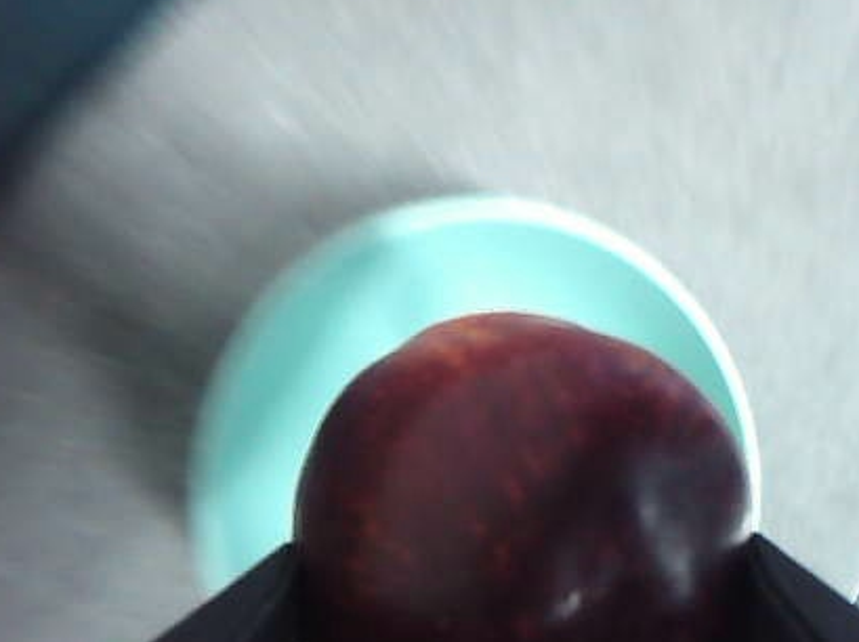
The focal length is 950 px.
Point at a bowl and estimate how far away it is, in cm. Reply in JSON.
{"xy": [261, 399], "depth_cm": 20.8}
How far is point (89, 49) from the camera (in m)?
0.243
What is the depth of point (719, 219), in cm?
29.0
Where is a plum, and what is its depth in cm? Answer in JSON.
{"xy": [528, 552], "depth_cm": 9.7}
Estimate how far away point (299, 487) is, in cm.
11.4
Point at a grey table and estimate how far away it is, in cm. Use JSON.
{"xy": [721, 61], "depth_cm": 30.0}
